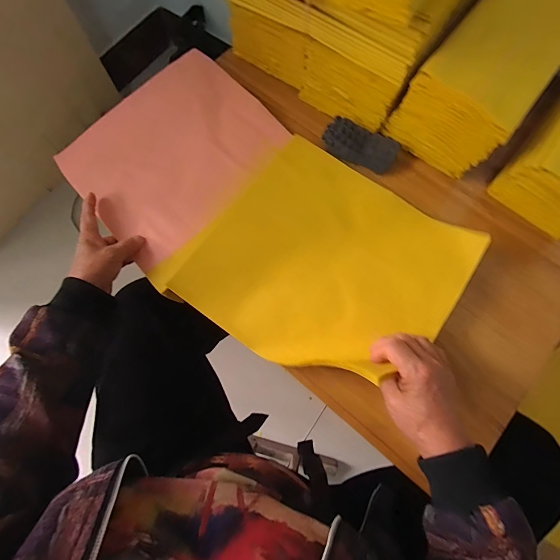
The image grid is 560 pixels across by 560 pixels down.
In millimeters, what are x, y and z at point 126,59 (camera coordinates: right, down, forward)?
(-446, -639, 977)

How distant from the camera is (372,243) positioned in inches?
17.74

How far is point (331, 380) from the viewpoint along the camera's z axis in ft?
1.387

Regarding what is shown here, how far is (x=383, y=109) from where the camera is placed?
482 mm

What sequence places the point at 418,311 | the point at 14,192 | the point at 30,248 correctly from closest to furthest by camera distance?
the point at 418,311
the point at 14,192
the point at 30,248

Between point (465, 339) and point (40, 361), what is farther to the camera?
point (465, 339)

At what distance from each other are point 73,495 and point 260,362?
62.0cm

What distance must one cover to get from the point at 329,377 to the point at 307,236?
189mm

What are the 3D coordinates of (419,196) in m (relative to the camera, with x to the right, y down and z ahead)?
(0.212, -0.127, 0.507)

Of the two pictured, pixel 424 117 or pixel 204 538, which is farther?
pixel 424 117

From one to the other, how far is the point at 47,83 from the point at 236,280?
767mm

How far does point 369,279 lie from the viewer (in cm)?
44.0

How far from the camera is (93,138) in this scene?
1.704 ft

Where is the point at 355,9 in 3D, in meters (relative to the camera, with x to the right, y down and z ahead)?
(0.087, -0.311, 0.386)

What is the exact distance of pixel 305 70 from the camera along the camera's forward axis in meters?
0.513

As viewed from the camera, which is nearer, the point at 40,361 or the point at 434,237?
the point at 40,361

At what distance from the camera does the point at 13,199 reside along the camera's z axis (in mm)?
894

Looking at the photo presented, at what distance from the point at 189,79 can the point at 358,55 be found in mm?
265

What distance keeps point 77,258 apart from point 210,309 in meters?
0.175

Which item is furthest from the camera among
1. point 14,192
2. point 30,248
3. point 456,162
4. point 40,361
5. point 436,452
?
point 30,248

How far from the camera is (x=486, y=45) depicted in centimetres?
40.8

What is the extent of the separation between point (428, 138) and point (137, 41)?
0.951 meters

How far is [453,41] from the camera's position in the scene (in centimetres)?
41.2
